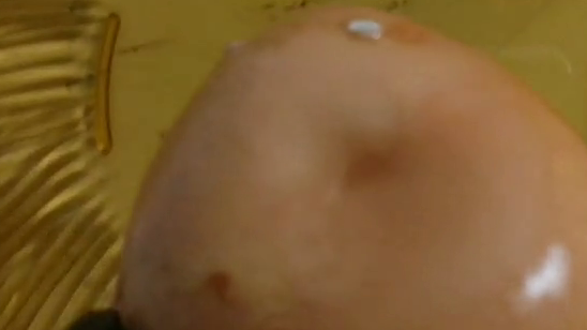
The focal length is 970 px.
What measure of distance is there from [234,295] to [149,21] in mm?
110

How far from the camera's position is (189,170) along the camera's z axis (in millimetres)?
104

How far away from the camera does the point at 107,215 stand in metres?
0.199

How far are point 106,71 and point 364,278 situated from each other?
0.375ft

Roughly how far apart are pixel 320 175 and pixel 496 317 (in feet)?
0.075

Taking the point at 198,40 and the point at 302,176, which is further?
the point at 198,40

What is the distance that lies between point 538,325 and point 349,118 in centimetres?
2.9

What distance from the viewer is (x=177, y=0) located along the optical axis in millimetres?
195

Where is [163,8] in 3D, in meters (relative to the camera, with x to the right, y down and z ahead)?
(-0.026, -0.032, 0.195)

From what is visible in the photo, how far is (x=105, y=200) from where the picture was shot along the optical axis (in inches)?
7.84

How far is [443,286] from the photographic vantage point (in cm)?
9.5

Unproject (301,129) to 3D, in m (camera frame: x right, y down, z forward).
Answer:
(0.001, -0.004, 0.102)

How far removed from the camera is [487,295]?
0.095 meters

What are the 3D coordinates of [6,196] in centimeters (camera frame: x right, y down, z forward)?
(-5.7, 0.6, 19.8)

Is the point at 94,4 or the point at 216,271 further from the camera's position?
the point at 94,4

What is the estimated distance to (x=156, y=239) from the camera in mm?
103

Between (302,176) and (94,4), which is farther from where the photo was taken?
(94,4)

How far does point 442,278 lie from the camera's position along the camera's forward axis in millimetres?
95

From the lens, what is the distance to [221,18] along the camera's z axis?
19.5cm

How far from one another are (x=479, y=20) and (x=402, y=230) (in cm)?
10.3

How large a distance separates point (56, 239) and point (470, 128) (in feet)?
0.393
